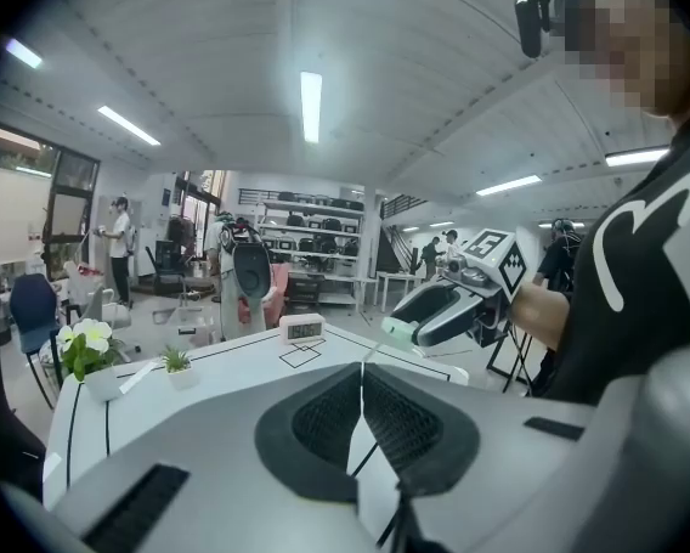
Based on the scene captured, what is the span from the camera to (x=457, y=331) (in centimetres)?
19.6

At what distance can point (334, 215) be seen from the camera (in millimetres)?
3663

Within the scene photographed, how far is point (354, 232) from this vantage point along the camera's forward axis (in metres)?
3.55

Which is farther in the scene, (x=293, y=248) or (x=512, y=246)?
(x=293, y=248)

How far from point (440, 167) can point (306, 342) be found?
11.902ft

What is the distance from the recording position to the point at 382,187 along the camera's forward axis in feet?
12.41

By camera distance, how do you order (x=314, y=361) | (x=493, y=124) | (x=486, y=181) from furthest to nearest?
(x=486, y=181) → (x=493, y=124) → (x=314, y=361)

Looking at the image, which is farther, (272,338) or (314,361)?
(272,338)

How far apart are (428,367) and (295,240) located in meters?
3.48

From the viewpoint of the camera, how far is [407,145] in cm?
246.4

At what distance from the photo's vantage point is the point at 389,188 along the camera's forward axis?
3844 millimetres

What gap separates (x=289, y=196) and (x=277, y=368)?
347.2 centimetres

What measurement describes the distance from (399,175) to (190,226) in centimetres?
611.0

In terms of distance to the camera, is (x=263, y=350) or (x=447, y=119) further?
(x=447, y=119)

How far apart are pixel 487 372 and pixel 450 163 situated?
323.3 centimetres

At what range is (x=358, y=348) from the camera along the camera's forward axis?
1.824 ft

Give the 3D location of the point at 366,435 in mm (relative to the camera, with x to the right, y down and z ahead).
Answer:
(31, 265, 248)

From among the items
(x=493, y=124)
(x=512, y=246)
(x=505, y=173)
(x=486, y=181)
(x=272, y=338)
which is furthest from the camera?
(x=486, y=181)

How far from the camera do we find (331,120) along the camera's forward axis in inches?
83.29

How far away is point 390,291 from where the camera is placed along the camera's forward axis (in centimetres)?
463.2

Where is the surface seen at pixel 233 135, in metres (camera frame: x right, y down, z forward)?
(-1.906, -2.349, 2.403)

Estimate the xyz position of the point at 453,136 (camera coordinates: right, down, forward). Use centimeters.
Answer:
(136.8, -181.5, 178.6)

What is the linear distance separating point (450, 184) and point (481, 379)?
12.160 feet
